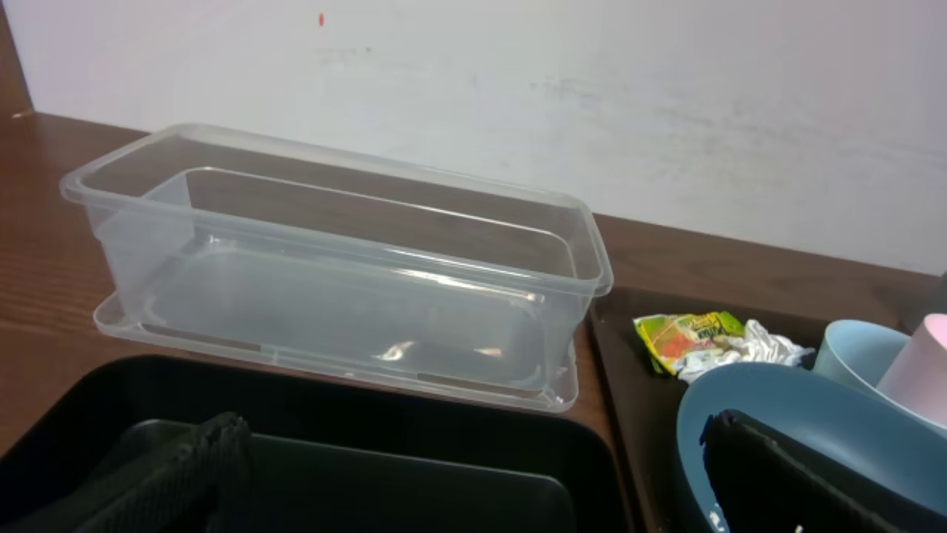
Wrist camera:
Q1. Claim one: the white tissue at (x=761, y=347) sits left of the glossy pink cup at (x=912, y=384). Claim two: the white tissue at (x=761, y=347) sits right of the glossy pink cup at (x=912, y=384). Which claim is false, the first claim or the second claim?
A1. the second claim

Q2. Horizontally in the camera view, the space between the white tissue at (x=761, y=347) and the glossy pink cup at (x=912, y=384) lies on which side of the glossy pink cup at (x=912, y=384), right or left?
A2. left

